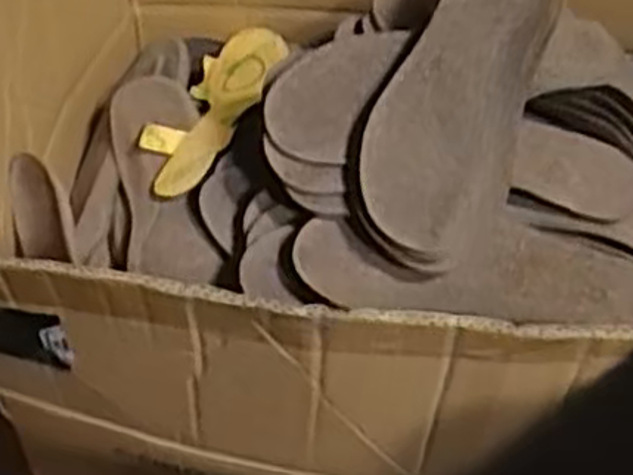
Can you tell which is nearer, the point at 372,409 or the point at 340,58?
the point at 372,409

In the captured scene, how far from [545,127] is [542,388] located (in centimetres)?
24.0

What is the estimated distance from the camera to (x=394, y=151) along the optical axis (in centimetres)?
62.7

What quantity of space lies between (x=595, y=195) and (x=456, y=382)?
0.22 m

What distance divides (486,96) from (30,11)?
322 mm

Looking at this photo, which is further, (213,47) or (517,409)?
(213,47)

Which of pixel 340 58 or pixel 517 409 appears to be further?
pixel 340 58

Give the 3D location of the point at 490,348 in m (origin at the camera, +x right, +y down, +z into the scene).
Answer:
(0.081, 0.052, 0.461)

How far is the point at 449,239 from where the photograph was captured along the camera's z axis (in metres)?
0.60

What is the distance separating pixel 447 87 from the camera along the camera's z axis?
0.65 metres

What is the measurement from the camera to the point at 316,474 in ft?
1.97

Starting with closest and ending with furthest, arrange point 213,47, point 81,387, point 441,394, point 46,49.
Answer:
point 441,394 → point 81,387 → point 46,49 → point 213,47

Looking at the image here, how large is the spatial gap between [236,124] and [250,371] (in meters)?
0.26

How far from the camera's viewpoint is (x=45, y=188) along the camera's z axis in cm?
64.0

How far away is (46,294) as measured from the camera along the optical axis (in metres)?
0.48

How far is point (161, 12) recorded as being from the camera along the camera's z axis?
2.768 ft

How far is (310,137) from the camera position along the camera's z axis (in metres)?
0.64

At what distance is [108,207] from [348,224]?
213mm

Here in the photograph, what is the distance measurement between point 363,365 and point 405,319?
0.05 meters

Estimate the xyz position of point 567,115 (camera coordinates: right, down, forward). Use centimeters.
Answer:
(17.2, -8.4, 67.5)

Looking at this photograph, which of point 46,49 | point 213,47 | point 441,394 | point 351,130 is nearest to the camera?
point 441,394

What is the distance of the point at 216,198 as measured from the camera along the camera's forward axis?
0.68 meters

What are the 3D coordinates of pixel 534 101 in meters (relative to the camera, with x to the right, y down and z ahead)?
(0.150, -0.094, 0.675)
